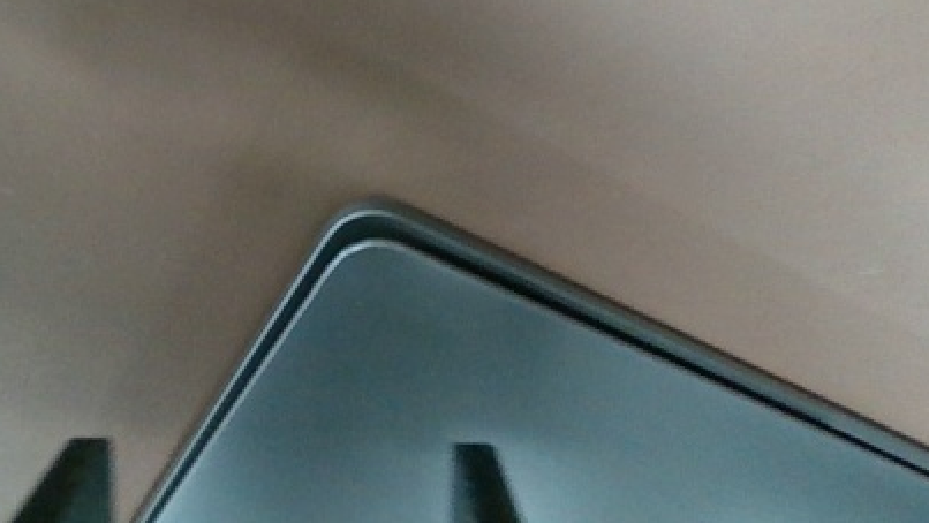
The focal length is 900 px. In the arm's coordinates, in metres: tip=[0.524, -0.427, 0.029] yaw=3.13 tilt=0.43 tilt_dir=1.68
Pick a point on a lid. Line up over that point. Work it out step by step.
Lid: pixel (586, 413)
Where the gripper would land: (279, 376)
Gap right in the image ≈ 0.068 m
Gap up in the image ≈ -0.016 m
Image right, in the arm's axes = (cos(yaw), sin(yaw)) = (cos(3.13), sin(3.13)) = (-1.000, 0.012)
Image up, in the arm's axes = (-sin(yaw), cos(yaw)) = (-0.012, -1.000)
Move = gap right × image right + gap up × image up = 0.068 × (-1.000, 0.012) + (-0.016) × (-0.012, -1.000) = (-0.068, 0.017) m
Goal = tip + move = (0.524, -0.427) + (-0.068, 0.017) = (0.456, -0.410) m
Length of the move = √((-0.068)² + 0.017²) = 0.070 m
Already lined up (within 0.02 m)? 0.070 ≥ 0.02, so no
